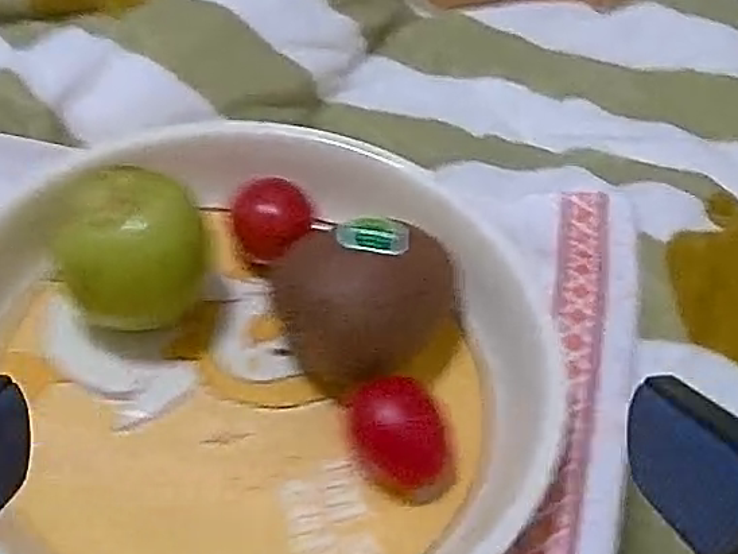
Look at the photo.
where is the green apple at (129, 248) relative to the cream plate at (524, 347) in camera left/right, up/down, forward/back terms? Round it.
left: 5 inches; up: 1 inch; back: 0 inches
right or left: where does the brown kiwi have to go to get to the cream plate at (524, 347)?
right
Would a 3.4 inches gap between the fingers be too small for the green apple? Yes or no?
no
